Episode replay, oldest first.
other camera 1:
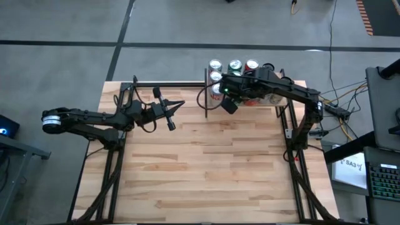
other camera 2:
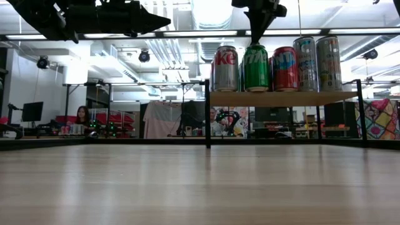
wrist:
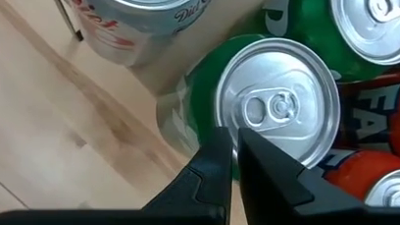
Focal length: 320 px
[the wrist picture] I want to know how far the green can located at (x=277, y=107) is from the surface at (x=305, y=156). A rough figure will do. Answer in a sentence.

distance from the green can located at (x=277, y=107) to the surface at (x=305, y=156) is roughly 2 centimetres

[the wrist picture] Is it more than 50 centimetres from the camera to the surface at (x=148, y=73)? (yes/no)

no

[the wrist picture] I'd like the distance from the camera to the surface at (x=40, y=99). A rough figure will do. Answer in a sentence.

From where the picture was taken, the surface at (x=40, y=99) is about 35 centimetres away.

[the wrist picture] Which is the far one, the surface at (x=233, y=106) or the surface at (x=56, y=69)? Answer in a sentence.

Of the surface at (x=233, y=106) and the surface at (x=56, y=69), the one farther from the camera is the surface at (x=56, y=69).

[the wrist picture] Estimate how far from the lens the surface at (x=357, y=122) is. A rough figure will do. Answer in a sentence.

The surface at (x=357, y=122) sits 19 centimetres from the camera.

